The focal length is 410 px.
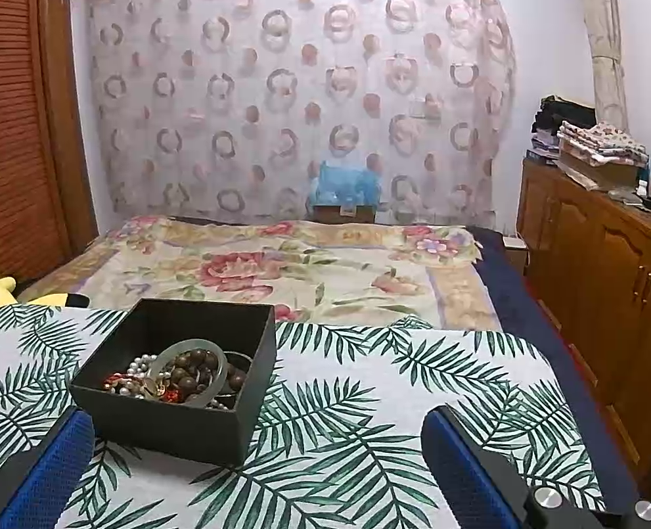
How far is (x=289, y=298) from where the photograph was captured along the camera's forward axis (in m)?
1.049

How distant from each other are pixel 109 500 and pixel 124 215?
2.368 m

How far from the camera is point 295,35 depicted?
1.841m

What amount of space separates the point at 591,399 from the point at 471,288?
1.639 ft

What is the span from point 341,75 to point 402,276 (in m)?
1.256

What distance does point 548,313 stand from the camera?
1.740 metres

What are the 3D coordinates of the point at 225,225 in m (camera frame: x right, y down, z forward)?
(-0.382, -0.153, 1.529)

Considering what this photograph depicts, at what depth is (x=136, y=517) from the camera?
0.660 feet

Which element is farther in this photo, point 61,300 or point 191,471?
point 61,300

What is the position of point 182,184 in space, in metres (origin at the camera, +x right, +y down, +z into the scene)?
(-0.797, -0.466, 2.166)

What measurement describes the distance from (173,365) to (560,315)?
1794mm

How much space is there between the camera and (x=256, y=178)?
2.141 metres

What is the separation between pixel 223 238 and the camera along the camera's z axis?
4.733 feet

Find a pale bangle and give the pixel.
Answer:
(222, 375)

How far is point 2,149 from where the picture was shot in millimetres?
922

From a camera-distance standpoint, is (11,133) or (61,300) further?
(11,133)

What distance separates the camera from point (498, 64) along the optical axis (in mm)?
1794

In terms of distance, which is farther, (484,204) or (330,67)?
(484,204)
